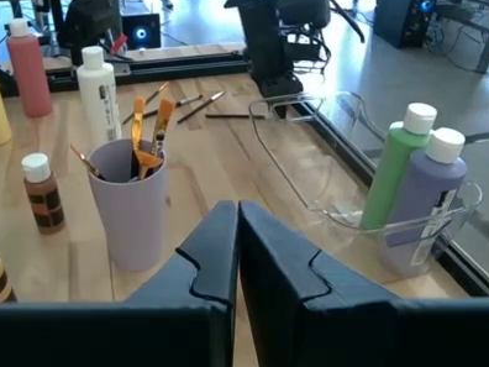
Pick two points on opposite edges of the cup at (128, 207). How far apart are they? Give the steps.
Real size ≈ 14.3 cm
Endpoints: (128, 139), (128, 269)
Apparent size = 269 − 139 = 130 px
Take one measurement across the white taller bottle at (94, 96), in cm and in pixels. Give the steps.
Real size ≈ 4.3 cm
Endpoints: (83, 99), (115, 93)
Apparent size = √((115 − 83)² + (99 − 93)²) = 33 px
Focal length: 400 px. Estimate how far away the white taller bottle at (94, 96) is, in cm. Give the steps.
Distance = focal length × real size ÷ apparent size = 400 × 4.3 ÷ 33 = 52.1 cm
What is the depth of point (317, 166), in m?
0.60
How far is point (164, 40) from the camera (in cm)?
319.7
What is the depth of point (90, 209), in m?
0.52
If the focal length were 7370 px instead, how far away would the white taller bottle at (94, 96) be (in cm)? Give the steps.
Distance = focal length × real size ÷ apparent size = 7370 × 4.3 ÷ 33 = 960.3 cm
